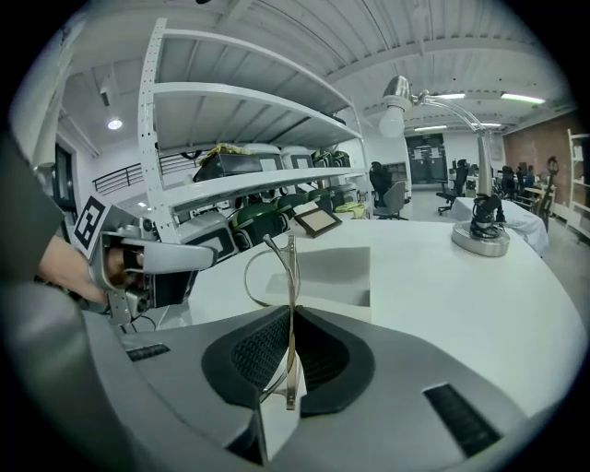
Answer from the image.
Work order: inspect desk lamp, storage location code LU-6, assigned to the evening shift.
Input: From where this photo was taken, how far away is the pale box near [333, 272] (millimeters)? A rough figure will do.
Output: Relative to the camera, the pale box near [333, 272] sits at a depth of 223 mm.
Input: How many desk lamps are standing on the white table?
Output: Just one
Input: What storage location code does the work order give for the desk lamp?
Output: The work order gives the storage location code LU-6.
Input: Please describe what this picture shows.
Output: A fisheye view over a grey gripper shows a white table with a silver lamp on it, a white shelving rack holding various items, and office chairs further back in a large room.
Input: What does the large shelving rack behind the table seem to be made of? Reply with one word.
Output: Metal
